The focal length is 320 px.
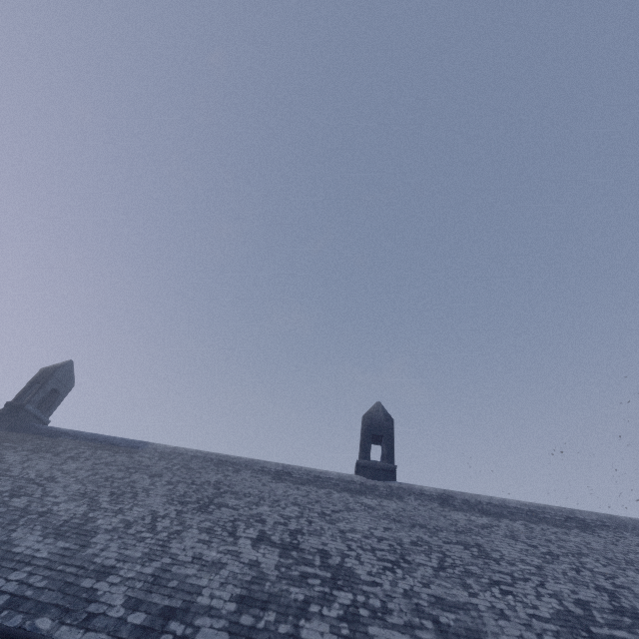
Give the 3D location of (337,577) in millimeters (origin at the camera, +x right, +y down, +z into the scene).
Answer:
(505, 7049, 8727)

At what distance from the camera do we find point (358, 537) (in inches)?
416

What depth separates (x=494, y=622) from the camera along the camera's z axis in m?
7.79

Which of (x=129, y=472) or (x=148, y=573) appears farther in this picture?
(x=129, y=472)

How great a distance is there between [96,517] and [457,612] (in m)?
10.9

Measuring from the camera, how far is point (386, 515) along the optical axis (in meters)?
12.1

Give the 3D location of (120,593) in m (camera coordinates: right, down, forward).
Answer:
(-4.76, 6.55, 7.64)

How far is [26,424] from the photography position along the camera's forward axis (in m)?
17.0

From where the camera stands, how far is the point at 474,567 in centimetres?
966

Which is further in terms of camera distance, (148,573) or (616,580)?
(616,580)

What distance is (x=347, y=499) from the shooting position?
1292 centimetres

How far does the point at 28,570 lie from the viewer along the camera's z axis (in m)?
8.05

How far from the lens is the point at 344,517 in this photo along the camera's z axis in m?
11.6

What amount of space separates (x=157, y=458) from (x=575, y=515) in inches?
708

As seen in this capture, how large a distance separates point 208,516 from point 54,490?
578 centimetres

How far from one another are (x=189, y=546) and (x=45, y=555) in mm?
3639

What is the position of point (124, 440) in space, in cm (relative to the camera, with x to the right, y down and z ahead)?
(-990, 615, 1620)

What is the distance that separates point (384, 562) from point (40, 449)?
50.4 feet

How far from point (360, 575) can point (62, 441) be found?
49.7ft

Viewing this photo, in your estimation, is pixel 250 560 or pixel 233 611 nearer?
pixel 233 611

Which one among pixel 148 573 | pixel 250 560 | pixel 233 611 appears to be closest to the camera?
pixel 233 611

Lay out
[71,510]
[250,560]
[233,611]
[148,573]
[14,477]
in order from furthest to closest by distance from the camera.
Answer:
[14,477], [71,510], [250,560], [148,573], [233,611]

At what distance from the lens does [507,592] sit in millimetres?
8773
